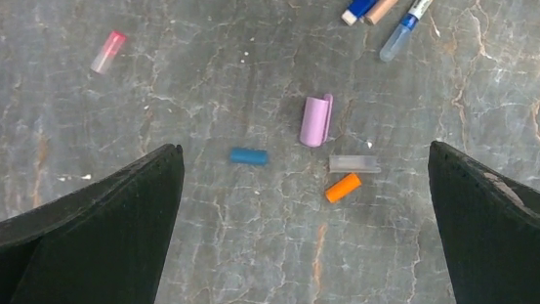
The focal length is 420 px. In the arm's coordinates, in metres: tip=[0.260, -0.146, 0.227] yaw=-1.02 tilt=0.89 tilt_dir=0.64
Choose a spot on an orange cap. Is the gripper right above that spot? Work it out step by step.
Orange cap: pixel (347, 185)
Spot straight below the gripper: (336, 121)
Offset right in the image ≈ 0.009 m
Offset up in the image ≈ -0.054 m
Image right, in the arm's axes = (cos(yaw), sin(yaw)) = (cos(-1.02), sin(-1.02)) = (0.523, -0.852)
Image up, in the arm's axes = (-sin(yaw), cos(yaw)) = (0.852, 0.523)
Move = offset right × image right + offset up × image up = 0.009 × (0.523, -0.852) + (-0.054) × (0.852, 0.523) = (-0.041, -0.036) m
New position = tip + move = (0.260, -0.146) + (-0.041, -0.036) = (0.219, -0.182) m
Distance to move = √((-0.041)² + (-0.036)²) = 0.055 m
Lined up (within 0.02 m)? 0.055 ≥ 0.02, so no
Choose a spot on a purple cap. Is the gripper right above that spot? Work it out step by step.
Purple cap: pixel (318, 107)
Spot straight below the gripper: (336, 121)
Offset right in the image ≈ -0.013 m
Offset up in the image ≈ 0.013 m
Image right, in the arm's axes = (cos(yaw), sin(yaw)) = (cos(-1.02), sin(-1.02)) = (0.523, -0.852)
Image up, in the arm's axes = (-sin(yaw), cos(yaw)) = (0.852, 0.523)
Move = offset right × image right + offset up × image up = -0.013 × (0.523, -0.852) + 0.013 × (0.852, 0.523) = (0.004, 0.018) m
New position = tip + move = (0.260, -0.146) + (0.004, 0.018) = (0.264, -0.128) m
Distance to move = √(0.004² + 0.018²) = 0.018 m
Lined up (within 0.02 m)? 0.018 < 0.02, so yes
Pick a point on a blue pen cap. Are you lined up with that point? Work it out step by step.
Blue pen cap: pixel (243, 155)
Spot straight below the gripper: (336, 121)
Offset right in the image ≈ -0.080 m
Offset up in the image ≈ -0.029 m
Image right, in the arm's axes = (cos(yaw), sin(yaw)) = (cos(-1.02), sin(-1.02)) = (0.523, -0.852)
Image up, in the arm's axes = (-sin(yaw), cos(yaw)) = (0.852, 0.523)
Move = offset right × image right + offset up × image up = -0.080 × (0.523, -0.852) + (-0.029) × (0.852, 0.523) = (-0.067, 0.053) m
New position = tip + move = (0.260, -0.146) + (-0.067, 0.053) = (0.193, -0.093) m
Distance to move = √((-0.067)² + 0.053²) = 0.085 m
Lined up (within 0.02 m)? 0.085 ≥ 0.02, so no
